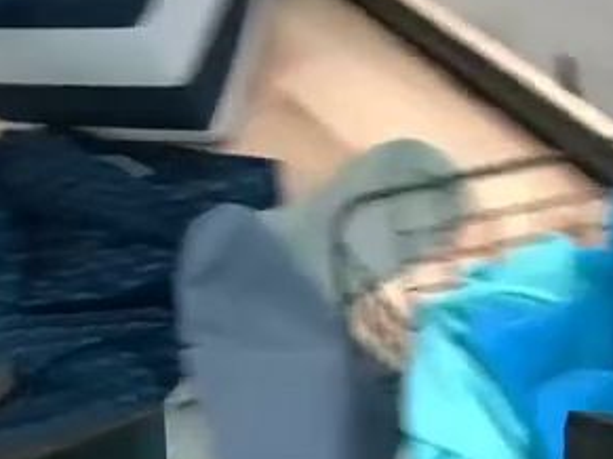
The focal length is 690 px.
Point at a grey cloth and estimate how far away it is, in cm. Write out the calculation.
Position in the image: (302, 415)
Opposite edges: (196, 390), (350, 339)
Size in pixels = sqrt((350 - 196)^2 + (390 - 339)^2) = 162 px
Physical size: about 9.9 cm
Distance = focal length * physical size / size in pixels = 690 * 9.9 / 162 = 42.2 cm
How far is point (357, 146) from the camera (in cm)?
51.2
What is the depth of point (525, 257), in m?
0.35
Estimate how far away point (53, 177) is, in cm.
51.8
